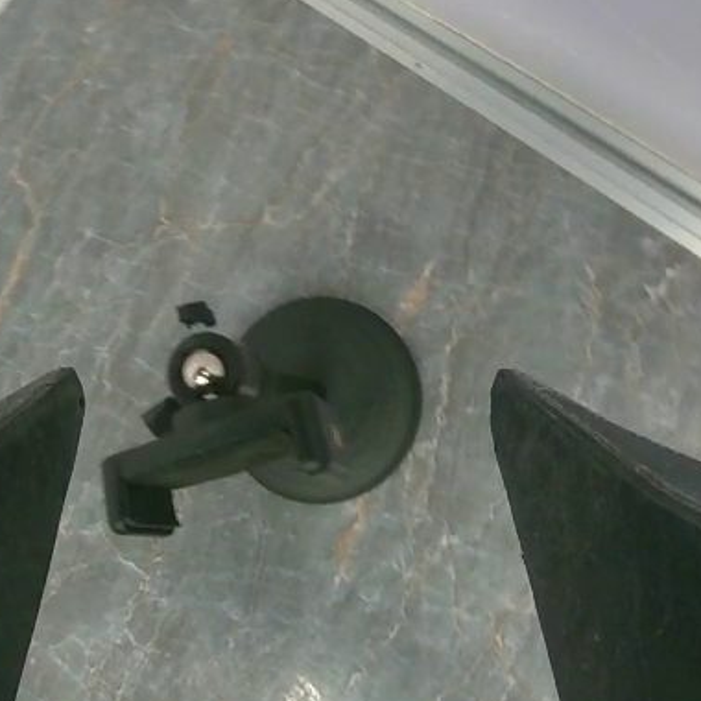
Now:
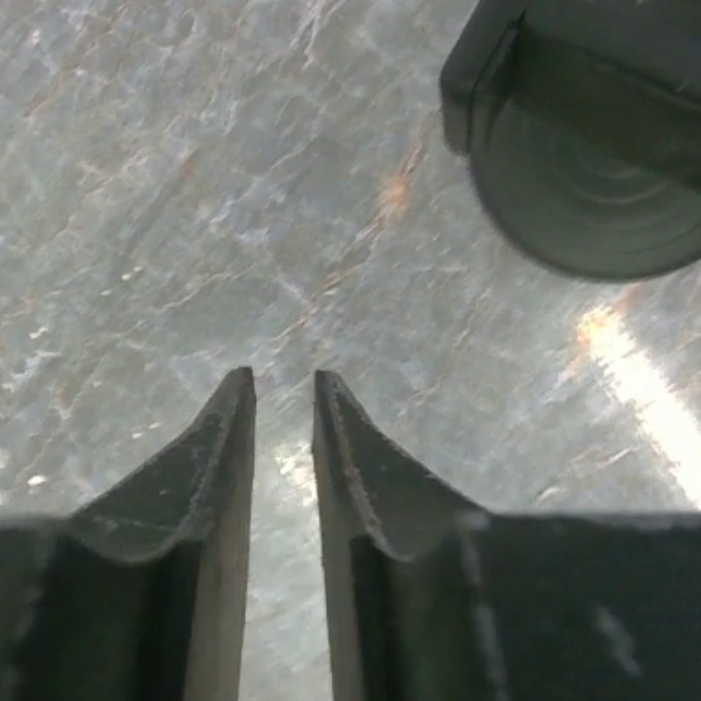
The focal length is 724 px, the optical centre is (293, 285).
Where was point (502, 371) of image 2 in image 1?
[294, 588]
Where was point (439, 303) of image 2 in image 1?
[236, 546]
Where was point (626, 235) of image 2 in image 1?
[340, 463]
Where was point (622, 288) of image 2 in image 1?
[357, 500]
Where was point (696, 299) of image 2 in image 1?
[408, 495]
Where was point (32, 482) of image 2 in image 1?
out of view
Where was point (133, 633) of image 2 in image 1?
on the gripper
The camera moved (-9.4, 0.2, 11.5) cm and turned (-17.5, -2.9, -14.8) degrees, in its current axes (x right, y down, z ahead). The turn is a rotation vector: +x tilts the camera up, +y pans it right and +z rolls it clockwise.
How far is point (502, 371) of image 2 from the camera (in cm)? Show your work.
Match in image 1: (294, 588)
Lens distortion: small
With the camera's turn undone = (294, 588) rotated by (17.5, 2.9, 14.8) degrees = (285, 349)
Disparity in x = 285 - 502 = -217 px
Pixels from centre = 285 - 293 = -8 px
Depth = (focal length × move right - pixels from centre × move ahead) / disparity = (724 × (-9.4) - (-8) × 11.5) / (-217) = (-6805.6 - (-92)) / (-217) = -6713.6 / (-217) = 30.9 cm
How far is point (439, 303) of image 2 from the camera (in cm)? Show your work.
Match in image 1: (236, 546)
Lens distortion: small
With the camera's turn undone = (236, 546) rotated by (17.5, 2.9, 14.8) degrees = (241, 299)
Disparity in x = 241 - 439 = -198 px
Pixels from centre = 241 - 293 = -52 px
Depth = (focal length × move right - pixels from centre × move ahead) / disparity = (724 × (-9.4) - (-52) × 11.5) / (-198) = (-6805.6 - (-598)) / (-198) = -6207.6 / (-198) = 31.4 cm
